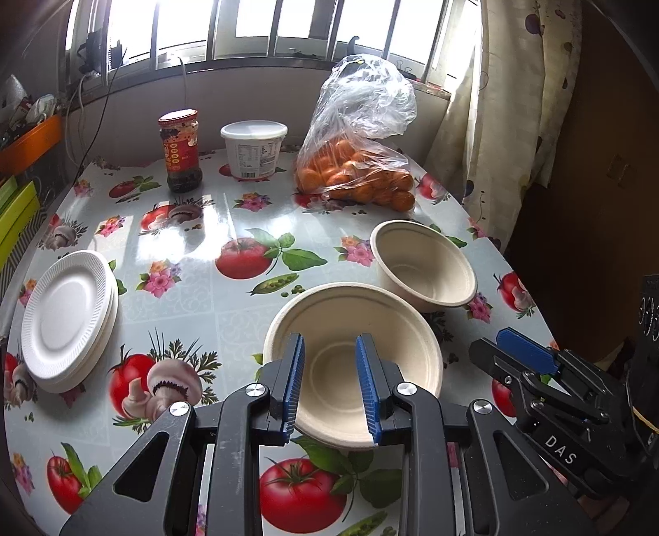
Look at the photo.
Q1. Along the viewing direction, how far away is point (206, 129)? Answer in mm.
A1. About 474mm.

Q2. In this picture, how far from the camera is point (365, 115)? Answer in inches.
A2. About 12.7in.

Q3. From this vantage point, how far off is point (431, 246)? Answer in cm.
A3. About 30.4cm.

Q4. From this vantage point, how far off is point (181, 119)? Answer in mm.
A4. About 277mm.

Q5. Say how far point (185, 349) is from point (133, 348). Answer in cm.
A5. About 6.1cm.

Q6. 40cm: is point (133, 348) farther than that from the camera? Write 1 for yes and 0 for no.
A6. 0

